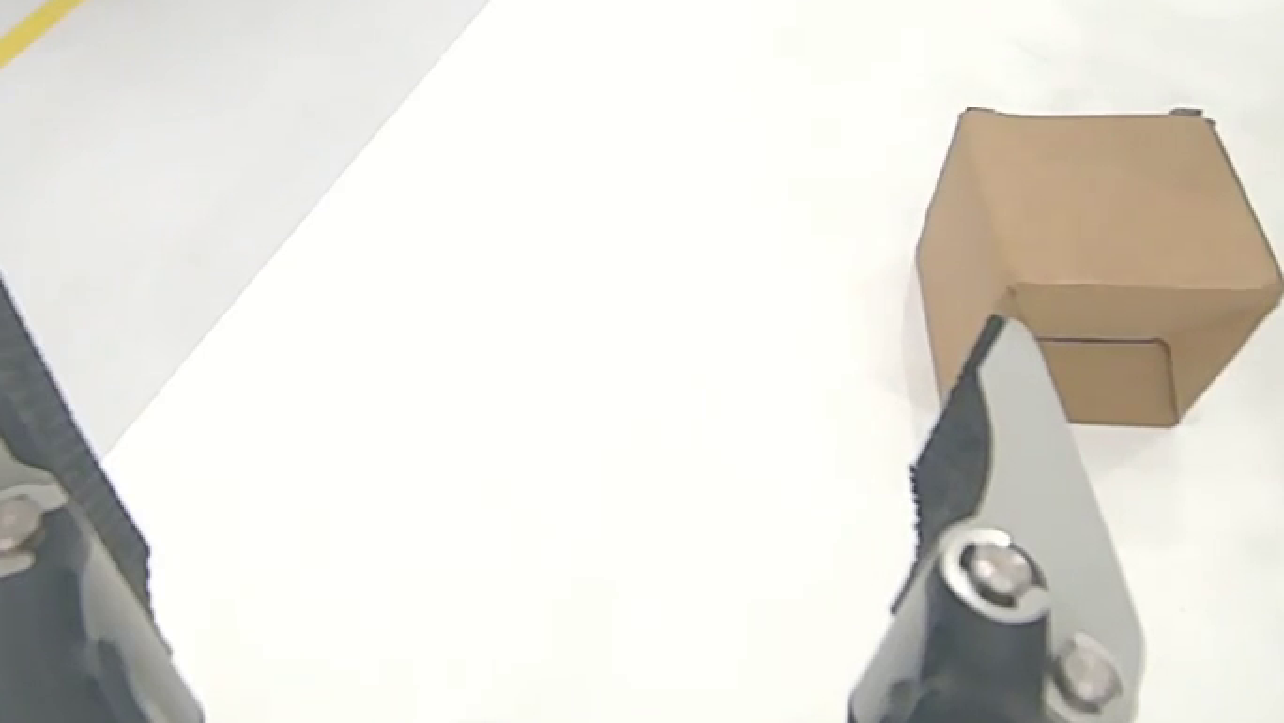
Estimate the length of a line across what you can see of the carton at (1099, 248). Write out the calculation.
Real size ≈ 11.1 cm
Opposite edges: (1098, 425), (1101, 115)
Size in pixels = √((1101 − 1098)² + (425 − 115)²) = 310 px
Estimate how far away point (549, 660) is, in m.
0.299
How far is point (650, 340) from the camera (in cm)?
37.6
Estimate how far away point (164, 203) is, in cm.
140.3
